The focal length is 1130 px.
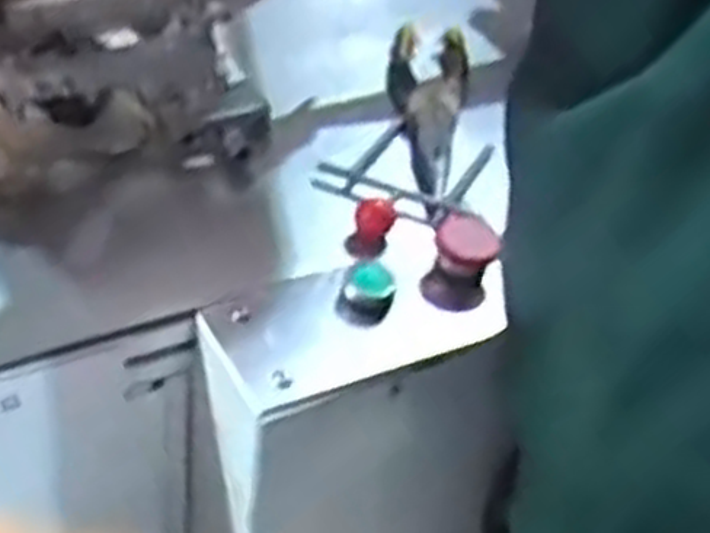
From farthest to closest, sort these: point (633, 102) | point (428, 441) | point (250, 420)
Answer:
1. point (428, 441)
2. point (250, 420)
3. point (633, 102)

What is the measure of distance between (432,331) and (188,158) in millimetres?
192

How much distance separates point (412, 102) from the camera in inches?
28.87

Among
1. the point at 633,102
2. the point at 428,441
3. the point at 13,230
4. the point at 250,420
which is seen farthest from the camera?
the point at 428,441

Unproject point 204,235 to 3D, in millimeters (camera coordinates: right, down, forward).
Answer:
(-92, -19, 685)

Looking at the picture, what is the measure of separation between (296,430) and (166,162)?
21.0cm

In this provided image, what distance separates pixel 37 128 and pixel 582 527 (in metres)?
0.433

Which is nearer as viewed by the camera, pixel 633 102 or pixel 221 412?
pixel 633 102

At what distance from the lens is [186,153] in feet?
2.254

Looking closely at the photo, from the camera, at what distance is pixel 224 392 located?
58.2cm

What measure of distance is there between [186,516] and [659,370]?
399mm

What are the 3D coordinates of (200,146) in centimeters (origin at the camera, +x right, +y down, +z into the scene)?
(-9.7, -7.4, 70.5)

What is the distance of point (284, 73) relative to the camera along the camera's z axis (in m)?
0.869

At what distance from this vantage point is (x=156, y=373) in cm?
60.3

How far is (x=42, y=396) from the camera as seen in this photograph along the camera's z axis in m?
0.572

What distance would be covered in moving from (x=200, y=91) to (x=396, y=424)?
0.822 ft

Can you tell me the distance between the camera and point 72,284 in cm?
59.6

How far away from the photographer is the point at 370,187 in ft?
2.216

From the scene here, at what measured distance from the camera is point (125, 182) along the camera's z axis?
677 millimetres

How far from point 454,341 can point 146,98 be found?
0.848ft

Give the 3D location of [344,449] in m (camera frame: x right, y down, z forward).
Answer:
(-0.008, 0.127, 0.777)
